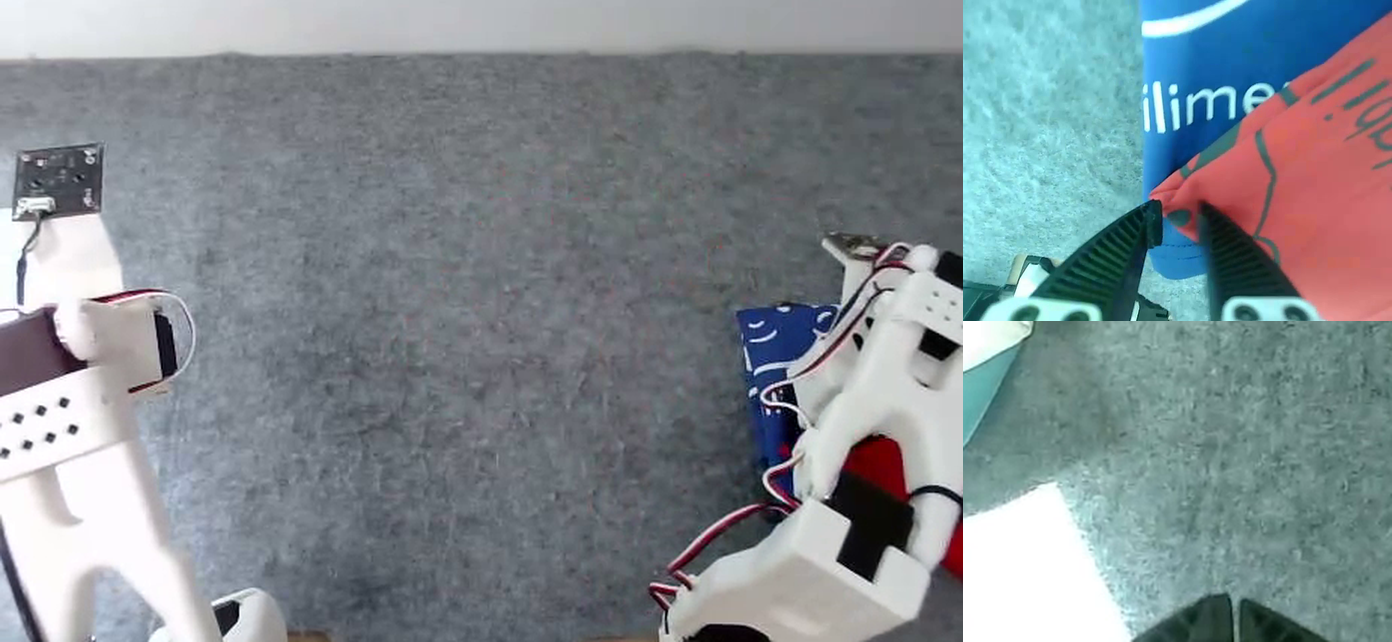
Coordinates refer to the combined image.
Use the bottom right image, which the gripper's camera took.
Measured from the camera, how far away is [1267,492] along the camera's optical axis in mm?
252

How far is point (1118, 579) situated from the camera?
10.33 inches

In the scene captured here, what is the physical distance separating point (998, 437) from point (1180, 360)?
70 millimetres

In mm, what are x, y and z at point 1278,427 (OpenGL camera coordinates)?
(35, 19, -252)

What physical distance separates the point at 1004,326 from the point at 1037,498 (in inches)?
2.78

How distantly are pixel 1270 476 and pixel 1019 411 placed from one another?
0.299ft

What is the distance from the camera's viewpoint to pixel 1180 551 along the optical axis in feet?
0.847

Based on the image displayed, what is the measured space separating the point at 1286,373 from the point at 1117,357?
0.195ft

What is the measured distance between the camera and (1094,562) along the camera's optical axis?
26.4 cm

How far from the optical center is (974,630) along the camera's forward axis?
0.894 feet

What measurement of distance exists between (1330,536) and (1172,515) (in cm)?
5.6

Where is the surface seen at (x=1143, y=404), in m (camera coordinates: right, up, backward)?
(-0.012, 0.027, -0.260)

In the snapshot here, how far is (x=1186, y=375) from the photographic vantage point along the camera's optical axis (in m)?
0.257

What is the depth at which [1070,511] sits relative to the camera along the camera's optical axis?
266 millimetres

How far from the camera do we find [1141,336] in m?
0.260

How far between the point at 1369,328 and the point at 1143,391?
3.20 inches

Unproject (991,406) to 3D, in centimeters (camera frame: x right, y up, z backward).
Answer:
(-6.5, 2.6, -27.1)

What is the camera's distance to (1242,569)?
0.834 feet
